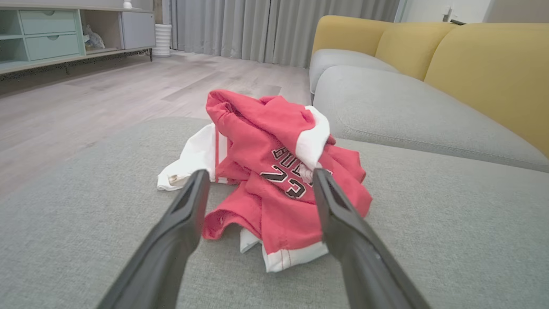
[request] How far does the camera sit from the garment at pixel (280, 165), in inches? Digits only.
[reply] 8.5
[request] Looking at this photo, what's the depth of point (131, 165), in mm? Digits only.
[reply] 303
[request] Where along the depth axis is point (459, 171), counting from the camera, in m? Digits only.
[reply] 0.385
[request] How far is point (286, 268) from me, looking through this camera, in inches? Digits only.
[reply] 7.2
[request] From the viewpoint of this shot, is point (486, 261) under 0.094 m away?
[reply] no
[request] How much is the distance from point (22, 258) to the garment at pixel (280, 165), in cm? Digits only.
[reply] 21.6
